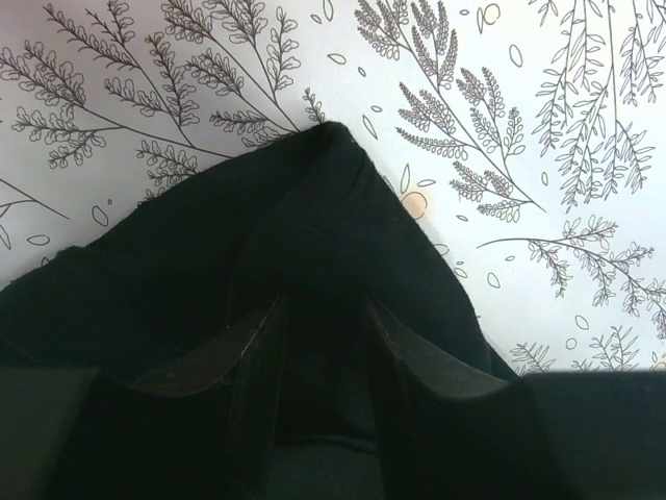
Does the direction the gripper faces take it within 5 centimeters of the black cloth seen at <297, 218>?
yes
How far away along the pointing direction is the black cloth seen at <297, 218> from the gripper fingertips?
Something like 15 millimeters.
